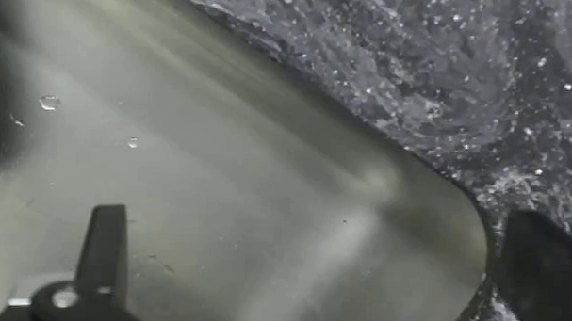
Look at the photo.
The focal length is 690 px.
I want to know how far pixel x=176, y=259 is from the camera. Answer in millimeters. 435
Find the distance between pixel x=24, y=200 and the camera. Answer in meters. 0.414
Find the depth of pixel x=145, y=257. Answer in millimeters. 432
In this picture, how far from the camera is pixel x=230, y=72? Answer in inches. 15.4
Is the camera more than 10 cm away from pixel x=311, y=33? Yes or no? yes
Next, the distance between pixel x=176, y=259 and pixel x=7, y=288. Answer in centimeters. 11.1
